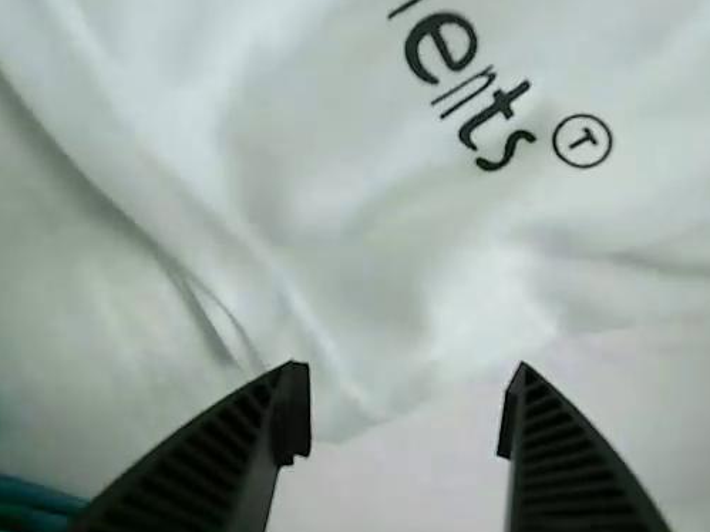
I want to know how far the white shirt at (356, 192) is from the camera.
[A] 15.8 cm
[B] 31.7 cm
A
Which has the lower depth value, the spot at (649, 431) or the spot at (16, 158)?
[A] the spot at (649, 431)
[B] the spot at (16, 158)
B
How much distance separates the camera from the spot at (305, 63)?
[A] 7.4 cm
[B] 3.9 cm
[C] 27.3 cm
[D] 14.3 cm
D
What's the camera's distance to the spot at (216, 10)?
[A] 13.5 cm
[B] 8.5 cm
A
Distance from camera: which is greater, the spot at (350, 424) or the spot at (96, 239)?
[A] the spot at (96, 239)
[B] the spot at (350, 424)
B
how far away is the white shirt at (356, 192) from the spot at (16, 158)
[A] 7.8 cm
[B] 2.3 cm
[C] 4.3 cm
A
